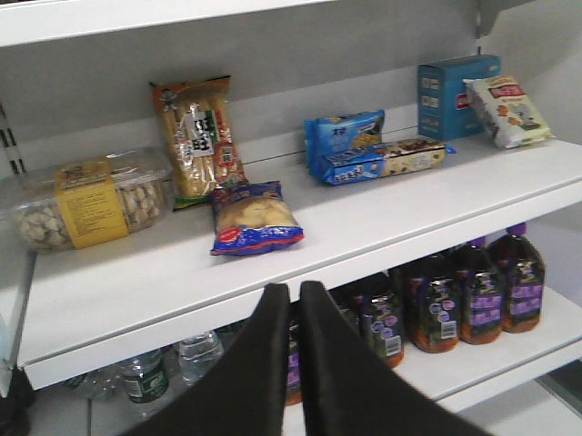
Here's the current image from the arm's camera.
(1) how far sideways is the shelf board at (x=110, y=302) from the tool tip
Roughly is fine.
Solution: Around 20 cm left.
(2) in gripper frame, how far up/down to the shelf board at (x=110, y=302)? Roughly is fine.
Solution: Go 21 cm down.
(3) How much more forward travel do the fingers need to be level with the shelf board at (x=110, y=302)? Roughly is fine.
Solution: Still 33 cm.
